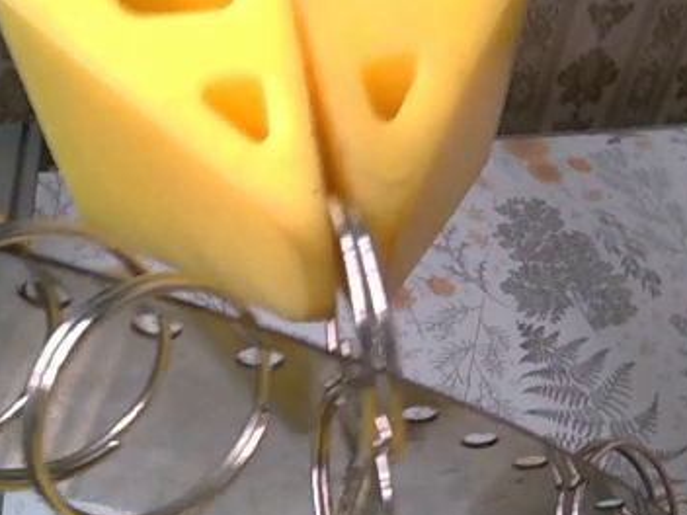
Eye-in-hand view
Which has the larger distance to the camera, the surface at [200, 28] or the surface at [545, 363]? -> The surface at [545, 363].
What's the range from the camera to the surface at [615, 213]? (in millimetres) -> The surface at [615, 213] sits about 678 millimetres away.
Looking at this photo, what's the depth of the surface at [404, 139]? (in millimetres) -> Estimated at 63 millimetres.
What's the z-distance of the surface at [412, 114] from the camera? (in millimetres) -> Looks like 64 millimetres.
What's the depth of the surface at [381, 233] in this frame? (in millimetres) -> The depth is 64 millimetres.
Estimate the true distance between the surface at [545, 363] and the surface at [404, 139]. (in millimetres) -> About 518 millimetres, straight-line.
How far away from the viewer does the surface at [315, 254] sit? (in millimetres) -> Looks like 62 millimetres.
